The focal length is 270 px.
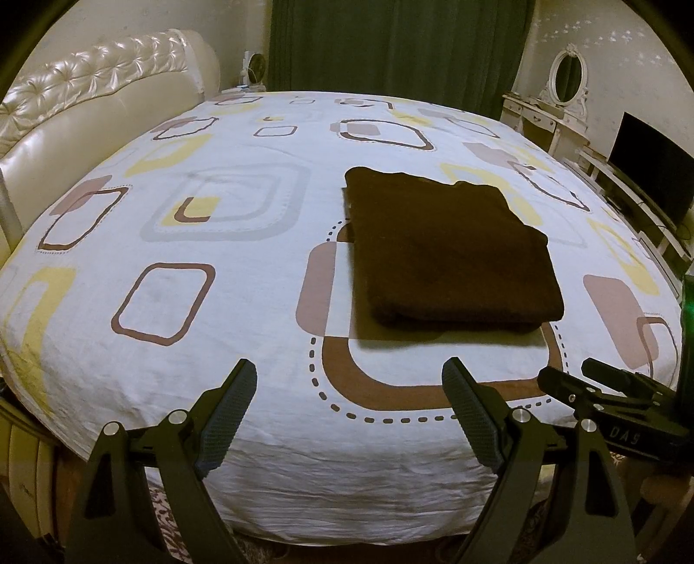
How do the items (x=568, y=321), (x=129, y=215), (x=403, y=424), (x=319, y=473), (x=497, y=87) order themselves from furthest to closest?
1. (x=497, y=87)
2. (x=129, y=215)
3. (x=568, y=321)
4. (x=403, y=424)
5. (x=319, y=473)

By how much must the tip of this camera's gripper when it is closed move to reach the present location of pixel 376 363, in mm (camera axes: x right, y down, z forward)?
(20, 19, 53)

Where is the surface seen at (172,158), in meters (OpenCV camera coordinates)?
(-0.416, -0.307, 0.468)

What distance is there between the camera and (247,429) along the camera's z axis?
14.3cm

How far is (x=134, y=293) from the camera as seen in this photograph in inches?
8.18

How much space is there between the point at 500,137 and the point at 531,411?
1099 millimetres

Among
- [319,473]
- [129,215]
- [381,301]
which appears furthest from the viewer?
[129,215]

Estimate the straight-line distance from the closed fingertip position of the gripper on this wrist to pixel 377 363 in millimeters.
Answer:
60

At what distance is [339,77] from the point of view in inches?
80.55

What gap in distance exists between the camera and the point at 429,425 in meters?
0.152

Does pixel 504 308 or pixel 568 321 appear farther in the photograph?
pixel 568 321

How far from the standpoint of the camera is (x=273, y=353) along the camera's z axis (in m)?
0.183

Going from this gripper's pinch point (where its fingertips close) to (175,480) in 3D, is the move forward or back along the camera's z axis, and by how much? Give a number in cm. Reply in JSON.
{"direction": "back", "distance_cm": 8.9}

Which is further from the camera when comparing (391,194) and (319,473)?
(391,194)

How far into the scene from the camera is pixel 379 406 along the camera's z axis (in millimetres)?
161

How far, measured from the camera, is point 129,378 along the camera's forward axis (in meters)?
0.149

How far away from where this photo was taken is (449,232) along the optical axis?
22.3 centimetres

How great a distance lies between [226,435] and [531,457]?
0.096m

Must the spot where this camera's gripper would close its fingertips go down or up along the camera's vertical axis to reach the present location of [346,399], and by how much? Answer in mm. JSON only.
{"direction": "down", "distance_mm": 38}

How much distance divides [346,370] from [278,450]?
0.237ft

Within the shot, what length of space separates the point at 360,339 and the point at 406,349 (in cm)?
3.6

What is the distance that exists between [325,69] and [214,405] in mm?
2952

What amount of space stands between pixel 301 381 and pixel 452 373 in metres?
0.106

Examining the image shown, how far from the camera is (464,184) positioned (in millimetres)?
332

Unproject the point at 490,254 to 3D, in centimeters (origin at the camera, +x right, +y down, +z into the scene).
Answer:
(12.6, -3.1, 21.1)

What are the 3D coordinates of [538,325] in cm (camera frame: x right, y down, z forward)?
(19.0, 3.7, 21.4)

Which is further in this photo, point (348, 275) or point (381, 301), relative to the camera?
point (348, 275)
